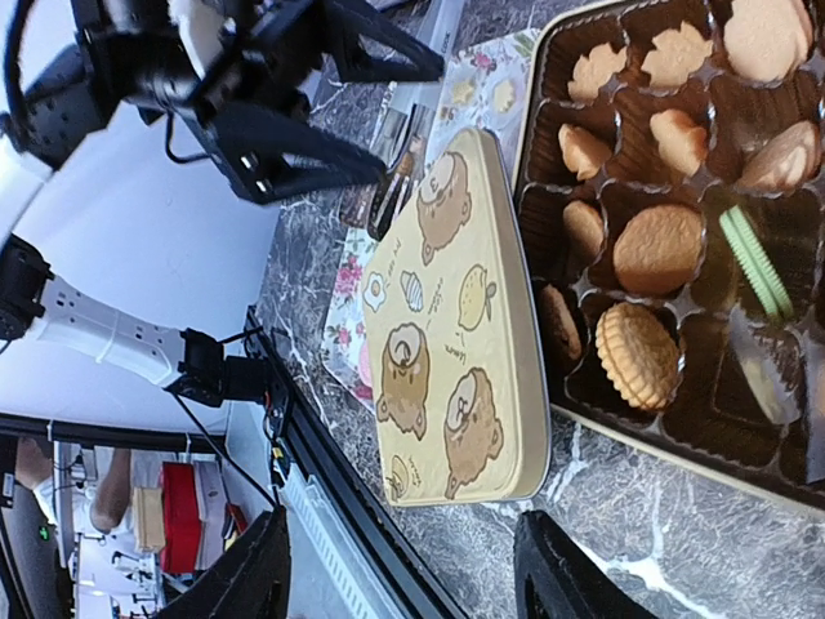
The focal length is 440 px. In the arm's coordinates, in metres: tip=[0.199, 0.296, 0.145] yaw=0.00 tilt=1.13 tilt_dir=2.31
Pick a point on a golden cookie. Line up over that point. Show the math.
Golden cookie: at (637, 351)
Where the gripper would land: (651, 473)
Error right in the image ≈ 0.018 m, ignoring height (the point only appears left of the landing spot because of the viewpoint)
Error up in the image ≈ 0.049 m
Image right, in the arm's axes = (cos(yaw), sin(yaw)) = (cos(0.00), sin(0.00)) = (1.000, 0.000)
Image up, in the arm's axes = (-sin(yaw), cos(yaw)) = (0.000, 1.000)
Move = error right · image right + error up · image up = 0.018 · (1.000, 0.000) + 0.049 · (0.000, 1.000) = (0.018, 0.049) m
New position = tip + move = (0.199, 0.296) + (0.018, 0.049) = (0.217, 0.345) m
Distance to move = √(0.018² + 0.049²) = 0.052 m
Lined up to begin with (within 0.02 m)? 0.052 ≥ 0.02, so no
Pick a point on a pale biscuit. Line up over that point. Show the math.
Pale biscuit: at (679, 138)
Where the gripper would land: (651, 473)
Error right in the image ≈ 0.054 m
Error up in the image ≈ 0.123 m
Image right, in the arm's axes = (cos(yaw), sin(yaw)) = (cos(0.00), sin(0.00)) = (1.000, 0.000)
Image up, in the arm's axes = (-sin(yaw), cos(yaw)) = (0.000, 1.000)
Move = error right · image right + error up · image up = 0.054 · (1.000, 0.000) + 0.123 · (0.000, 1.000) = (0.054, 0.123) m
New position = tip + move = (0.199, 0.296) + (0.054, 0.123) = (0.253, 0.419) m
Distance to move = √(0.054² + 0.123²) = 0.134 m
Lined up to begin with (within 0.02 m)? 0.134 ≥ 0.02, so no
